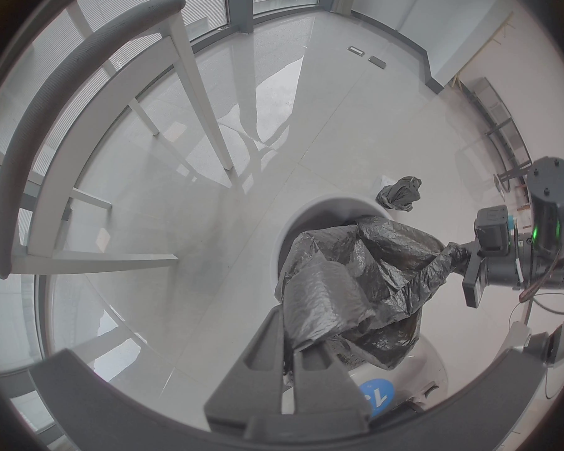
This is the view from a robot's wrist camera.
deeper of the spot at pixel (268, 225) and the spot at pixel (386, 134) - The spot at pixel (386, 134).
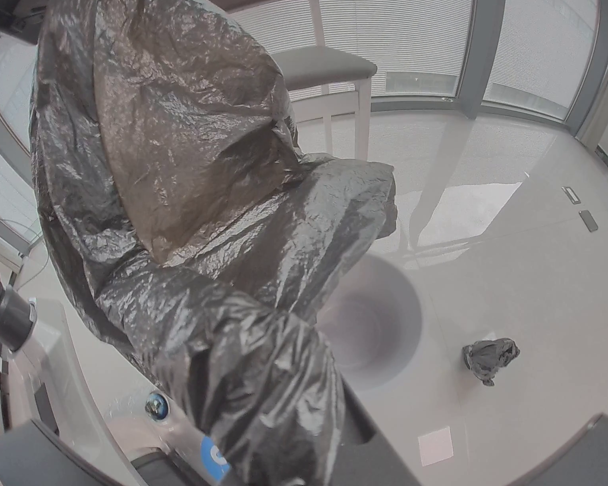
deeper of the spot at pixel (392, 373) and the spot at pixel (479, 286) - The spot at pixel (479, 286).
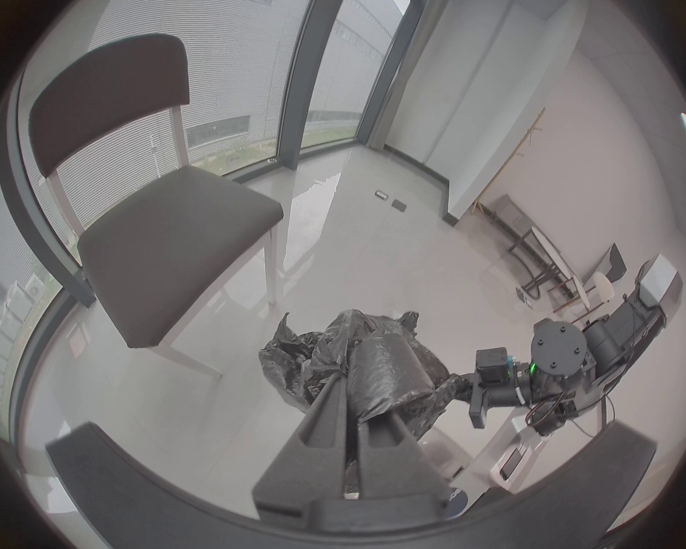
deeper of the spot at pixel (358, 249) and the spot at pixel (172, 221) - The spot at pixel (358, 249).
